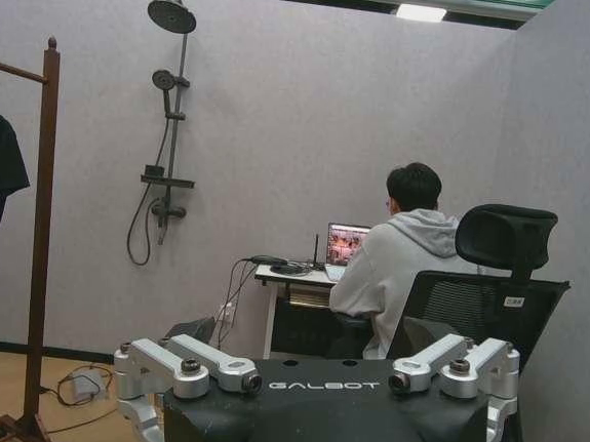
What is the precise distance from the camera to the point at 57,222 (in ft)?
7.528

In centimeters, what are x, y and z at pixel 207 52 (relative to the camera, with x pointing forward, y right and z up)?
(228.8, -49.3, 95.4)

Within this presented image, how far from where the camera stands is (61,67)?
7.435 feet

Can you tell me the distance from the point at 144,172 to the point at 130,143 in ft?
0.609

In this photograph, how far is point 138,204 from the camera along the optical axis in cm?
231.9

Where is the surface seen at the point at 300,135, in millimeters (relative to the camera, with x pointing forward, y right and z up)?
(2314, 30, 487)

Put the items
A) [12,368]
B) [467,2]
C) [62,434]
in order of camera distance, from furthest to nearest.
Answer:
1. [467,2]
2. [12,368]
3. [62,434]

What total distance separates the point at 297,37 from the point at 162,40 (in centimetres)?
76.1

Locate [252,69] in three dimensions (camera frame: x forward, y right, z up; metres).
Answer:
(2.294, -0.238, 0.861)

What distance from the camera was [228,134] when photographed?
7.576ft

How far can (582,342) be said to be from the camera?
58.88 inches

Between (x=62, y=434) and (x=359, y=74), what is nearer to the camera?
(x=62, y=434)

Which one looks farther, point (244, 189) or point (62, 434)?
point (244, 189)

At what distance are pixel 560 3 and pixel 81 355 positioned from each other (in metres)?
3.141

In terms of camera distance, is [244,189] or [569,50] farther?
[244,189]

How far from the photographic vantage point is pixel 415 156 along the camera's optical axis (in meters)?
2.318

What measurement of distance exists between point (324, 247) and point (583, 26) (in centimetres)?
157.3

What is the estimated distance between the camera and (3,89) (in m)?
2.285

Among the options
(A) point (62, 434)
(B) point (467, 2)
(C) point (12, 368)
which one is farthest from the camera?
(B) point (467, 2)

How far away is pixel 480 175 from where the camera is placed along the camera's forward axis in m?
2.337

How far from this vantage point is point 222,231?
91.84 inches

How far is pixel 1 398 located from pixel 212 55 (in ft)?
6.815

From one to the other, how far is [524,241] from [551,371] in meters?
1.014
